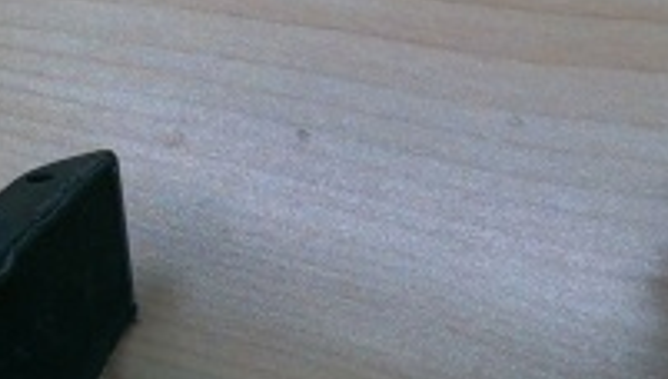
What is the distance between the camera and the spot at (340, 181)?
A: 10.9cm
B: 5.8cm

A

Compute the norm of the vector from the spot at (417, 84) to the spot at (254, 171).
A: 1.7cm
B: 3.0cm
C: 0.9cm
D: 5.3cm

B

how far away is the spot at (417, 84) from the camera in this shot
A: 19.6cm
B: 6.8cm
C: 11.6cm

C

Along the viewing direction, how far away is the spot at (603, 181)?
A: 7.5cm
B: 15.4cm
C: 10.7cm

C

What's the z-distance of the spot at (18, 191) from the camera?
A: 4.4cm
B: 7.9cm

B

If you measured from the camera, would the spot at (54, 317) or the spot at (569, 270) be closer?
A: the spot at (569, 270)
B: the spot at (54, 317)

B

